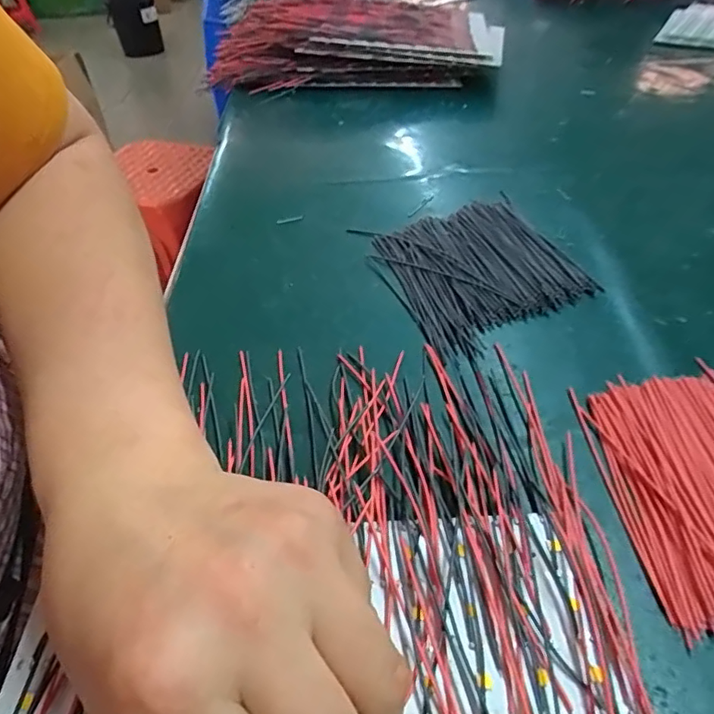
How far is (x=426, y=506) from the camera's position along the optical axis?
0.783 feet

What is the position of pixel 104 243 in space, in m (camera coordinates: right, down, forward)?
(-0.111, -0.050, 0.241)

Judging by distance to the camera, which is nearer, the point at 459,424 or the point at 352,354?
the point at 459,424

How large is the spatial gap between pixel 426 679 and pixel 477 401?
136 millimetres

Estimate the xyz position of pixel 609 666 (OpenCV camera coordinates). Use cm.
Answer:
(8.7, 10.7, 19.0)

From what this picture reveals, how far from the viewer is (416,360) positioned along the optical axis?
30.9cm

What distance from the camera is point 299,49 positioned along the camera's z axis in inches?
26.10

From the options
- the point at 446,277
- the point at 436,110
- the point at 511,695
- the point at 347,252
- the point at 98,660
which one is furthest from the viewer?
the point at 436,110

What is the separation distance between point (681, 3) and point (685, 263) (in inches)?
34.08

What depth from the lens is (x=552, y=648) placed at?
7.73 inches

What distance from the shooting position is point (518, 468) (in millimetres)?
251

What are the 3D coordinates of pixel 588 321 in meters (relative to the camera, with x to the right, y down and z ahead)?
(0.143, -0.022, 0.339)

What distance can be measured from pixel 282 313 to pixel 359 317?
50mm

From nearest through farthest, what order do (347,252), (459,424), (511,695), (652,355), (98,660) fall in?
1. (98,660)
2. (511,695)
3. (459,424)
4. (652,355)
5. (347,252)

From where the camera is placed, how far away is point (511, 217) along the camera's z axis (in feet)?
1.349

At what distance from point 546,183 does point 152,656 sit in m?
0.452

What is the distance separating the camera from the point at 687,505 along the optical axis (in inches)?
9.05

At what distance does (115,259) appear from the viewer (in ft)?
0.787

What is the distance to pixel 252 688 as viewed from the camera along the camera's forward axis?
0.122 m

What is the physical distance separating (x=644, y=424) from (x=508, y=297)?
0.114 metres

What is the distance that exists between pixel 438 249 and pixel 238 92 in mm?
421

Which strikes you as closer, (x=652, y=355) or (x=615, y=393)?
(x=615, y=393)

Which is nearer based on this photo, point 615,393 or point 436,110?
point 615,393
